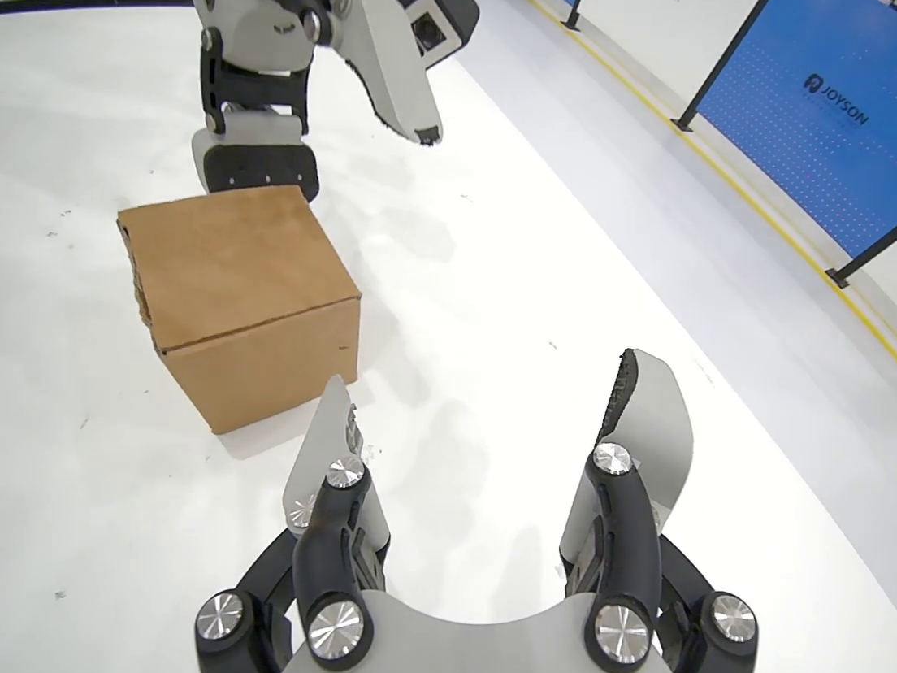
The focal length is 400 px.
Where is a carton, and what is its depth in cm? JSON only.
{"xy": [244, 290], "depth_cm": 16.3}
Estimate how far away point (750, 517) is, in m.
0.278
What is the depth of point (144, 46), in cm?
36.1
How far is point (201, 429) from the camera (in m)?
0.206
